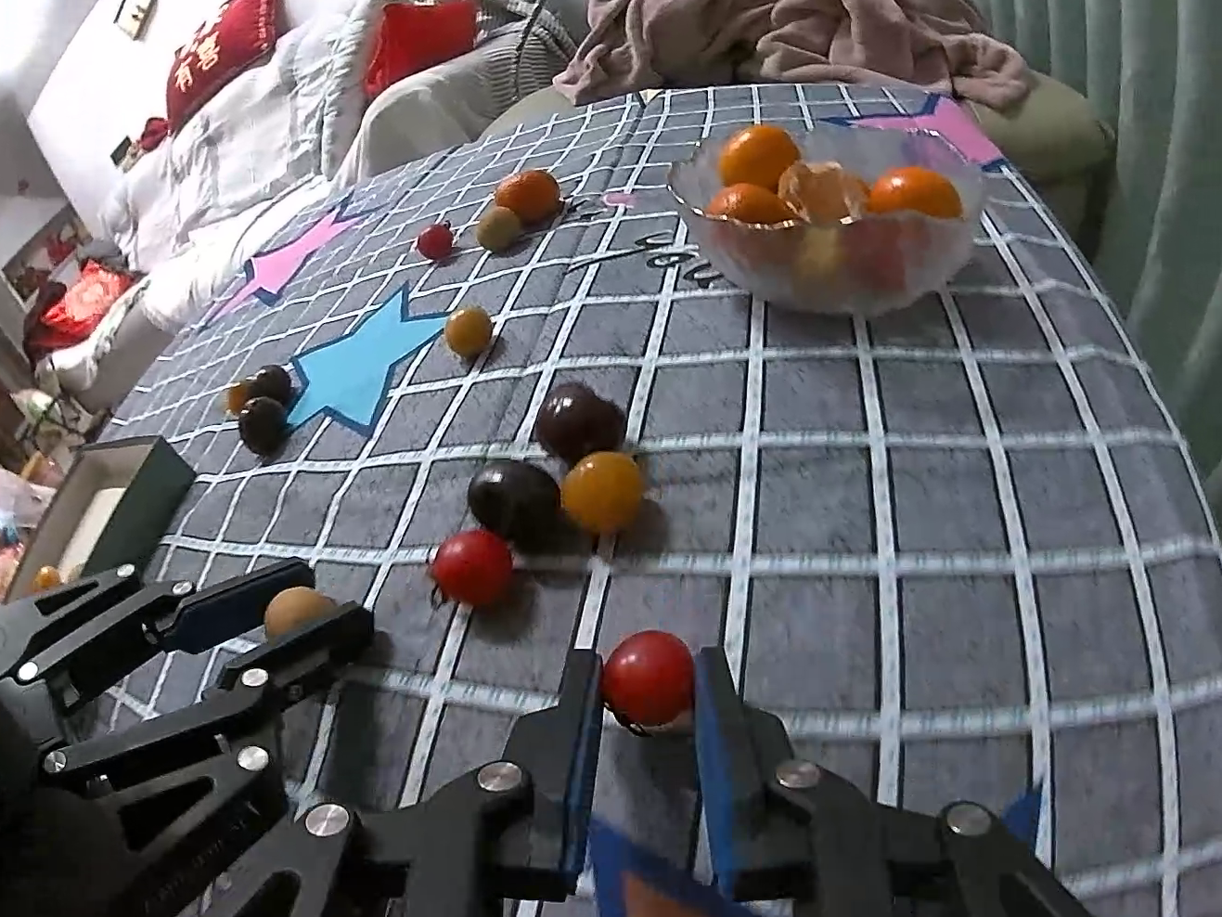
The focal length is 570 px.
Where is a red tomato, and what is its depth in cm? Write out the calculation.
Pixel: (648, 676)
Edges: (633, 634), (664, 726)
Apparent size = √((664 − 633)² + (726 − 634)²) = 97 px
Physical size ≈ 2.1 cm
Distance from the camera = focal length × physical size / apparent size = 570 × 2.1 / 97 = 12.3 cm
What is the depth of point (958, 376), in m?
0.172
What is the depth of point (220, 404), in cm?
30.0
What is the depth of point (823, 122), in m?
0.335
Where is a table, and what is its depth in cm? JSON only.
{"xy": [936, 540], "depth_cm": 14.2}
